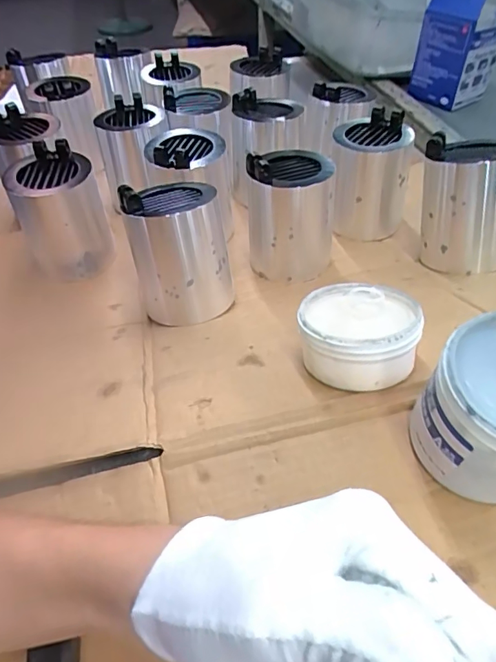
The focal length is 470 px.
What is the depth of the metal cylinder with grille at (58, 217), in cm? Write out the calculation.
Opposite edges: (34, 142), (88, 276)
Physical span: about 15.6 cm
Span in the image = sqrt((88 - 34)^2 + (276 - 142)^2) = 144 px
Depth = focal length * physical span / span in the image = 470 * 15.6 / 144 = 50.9 cm
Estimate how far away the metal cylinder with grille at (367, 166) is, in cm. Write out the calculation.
Opposite edges: (376, 107), (366, 242)
Physical span: about 15.5 cm
Span in the image = sqrt((376 - 366)^2 + (242 - 107)^2) = 135 px
Depth = focal length * physical span / span in the image = 470 * 15.5 / 135 = 54.0 cm
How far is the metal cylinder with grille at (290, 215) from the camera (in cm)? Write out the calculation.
Opposite edges: (290, 149), (290, 281)
Physical span: about 13.8 cm
Span in the image = 281 - 149 = 132 px
Depth = focal length * physical span / span in the image = 470 * 13.8 / 132 = 49.1 cm
